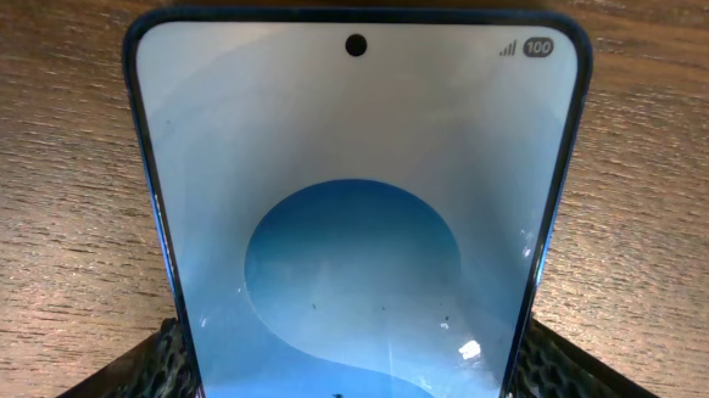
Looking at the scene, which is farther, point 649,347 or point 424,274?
point 649,347

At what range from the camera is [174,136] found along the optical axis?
66 millimetres

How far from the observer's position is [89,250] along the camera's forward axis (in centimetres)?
8.9

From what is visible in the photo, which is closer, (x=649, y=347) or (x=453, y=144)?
(x=453, y=144)

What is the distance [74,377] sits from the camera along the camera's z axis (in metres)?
0.10

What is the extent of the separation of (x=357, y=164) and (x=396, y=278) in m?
0.02

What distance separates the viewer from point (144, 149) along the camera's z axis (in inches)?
2.63

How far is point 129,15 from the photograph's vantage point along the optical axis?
0.226 feet

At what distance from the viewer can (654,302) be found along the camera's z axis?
9.4cm

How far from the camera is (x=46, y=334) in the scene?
0.324 ft

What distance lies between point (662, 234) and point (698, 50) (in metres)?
0.04

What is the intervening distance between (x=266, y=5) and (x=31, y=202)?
0.07 metres

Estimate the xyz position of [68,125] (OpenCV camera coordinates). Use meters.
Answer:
(-0.056, -0.014, 0.077)

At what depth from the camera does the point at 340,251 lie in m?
0.07

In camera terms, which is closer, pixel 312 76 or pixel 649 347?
pixel 312 76

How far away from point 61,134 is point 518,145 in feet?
0.28

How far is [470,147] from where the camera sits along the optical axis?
0.217ft

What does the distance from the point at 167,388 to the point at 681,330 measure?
0.12 metres

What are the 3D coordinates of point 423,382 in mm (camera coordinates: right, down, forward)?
(15, 41, 87)

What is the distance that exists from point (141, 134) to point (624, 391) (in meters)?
0.09

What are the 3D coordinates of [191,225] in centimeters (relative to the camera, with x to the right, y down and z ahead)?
(-3.0, 0.5, 7.2)
